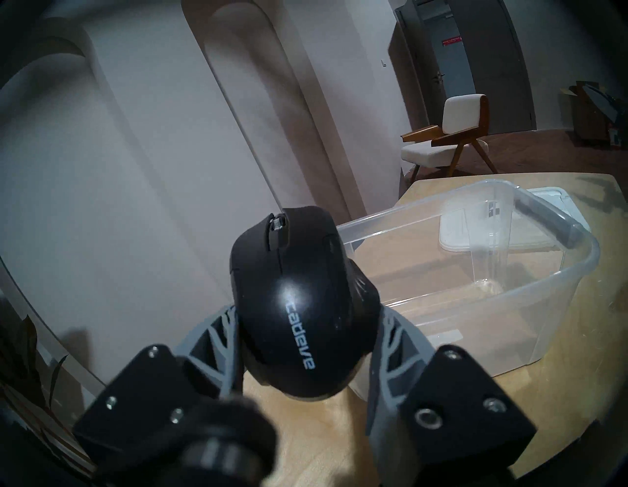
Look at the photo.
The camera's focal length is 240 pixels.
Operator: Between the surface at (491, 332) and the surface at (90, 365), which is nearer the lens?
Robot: The surface at (491, 332).
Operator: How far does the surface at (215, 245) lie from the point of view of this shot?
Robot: Approximately 119.3cm.
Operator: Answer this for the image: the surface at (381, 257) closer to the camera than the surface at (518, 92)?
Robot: Yes.
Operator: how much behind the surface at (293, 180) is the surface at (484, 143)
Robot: Approximately 33.5cm.
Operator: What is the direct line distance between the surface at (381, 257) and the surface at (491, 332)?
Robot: Approximately 34.2cm.
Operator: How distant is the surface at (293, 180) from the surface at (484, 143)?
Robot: Approximately 192.3cm.
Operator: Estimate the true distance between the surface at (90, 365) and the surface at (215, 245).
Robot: Approximately 85.1cm.
